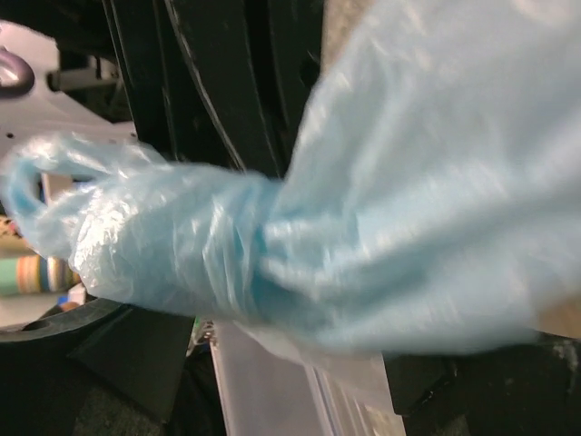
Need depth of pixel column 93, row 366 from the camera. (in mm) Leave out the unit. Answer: 71
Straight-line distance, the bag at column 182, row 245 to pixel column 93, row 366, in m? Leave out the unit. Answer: 0.03
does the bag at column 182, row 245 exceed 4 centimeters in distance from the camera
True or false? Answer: true
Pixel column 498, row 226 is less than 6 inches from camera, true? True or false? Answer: true
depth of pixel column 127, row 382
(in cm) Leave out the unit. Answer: 9
